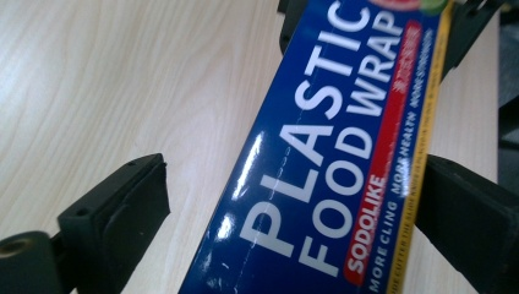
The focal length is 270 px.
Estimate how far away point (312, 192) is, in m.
0.074
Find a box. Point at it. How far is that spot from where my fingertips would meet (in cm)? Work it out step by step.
Where the fingertips would meet: pixel (282, 164), depth ≈ 11.4 cm
Box: pixel (331, 152), depth ≈ 7.7 cm
Forward = object depth − fingertip depth = 7.7 − 11.4 = -3.7 cm
Right of the fingertips ≈ 1.1 cm
Down from the fingertips ≈ -0.6 cm
Total distance = √(forward² + right² + down²) = √((-3.7)² + 1.1² + (-0.6)²) = 3.9 cm
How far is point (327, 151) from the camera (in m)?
0.077
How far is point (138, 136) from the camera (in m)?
0.201
